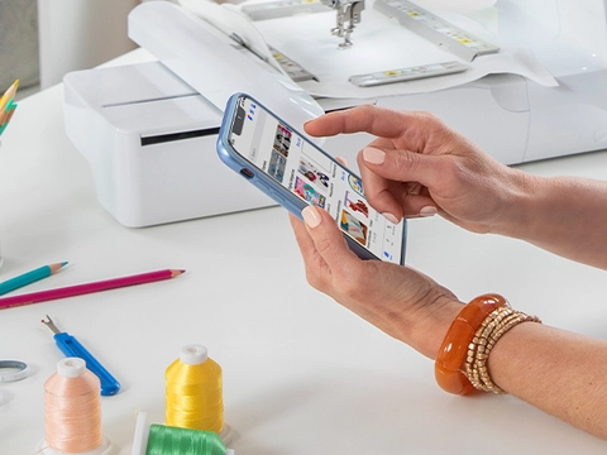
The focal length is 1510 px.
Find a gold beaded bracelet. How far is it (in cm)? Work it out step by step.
Position in the image: (488, 343)
Opposite edges: (472, 384), (510, 307)
Size in the image = √((510 − 472)² + (384 − 307)²) = 86 px
Physical size ≈ 5.5 cm
Distance from the camera = focal length × physical size / size in the image = 1510 × 5.5 / 86 = 96.6 cm
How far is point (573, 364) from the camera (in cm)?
94.0
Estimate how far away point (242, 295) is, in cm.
109.5
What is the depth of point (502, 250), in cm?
118.3
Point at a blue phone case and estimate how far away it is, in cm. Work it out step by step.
Position in the image: (268, 181)
Opposite edges: (220, 128), (402, 262)
Size in the image = √((402 − 220)² + (262 − 128)²) = 226 px
Physical size ≈ 14.8 cm
Distance from the camera = focal length × physical size / size in the image = 1510 × 14.8 / 226 = 98.9 cm
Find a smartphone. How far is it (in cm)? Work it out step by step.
Position in the image: (304, 177)
Opposite edges: (224, 115), (404, 254)
Size in the image = √((404 − 224)² + (254 − 115)²) = 227 px
Physical size ≈ 15.5 cm
Distance from the camera = focal length × physical size / size in the image = 1510 × 15.5 / 227 = 103.1 cm
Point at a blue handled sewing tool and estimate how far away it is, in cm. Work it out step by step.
Position in the image: (85, 355)
Opposite edges: (42, 320), (116, 391)
Size in the image = √((116 − 42)² + (391 − 320)²) = 103 px
Physical size ≈ 6.9 cm
Distance from the camera = focal length × physical size / size in the image = 1510 × 6.9 / 103 = 101.2 cm
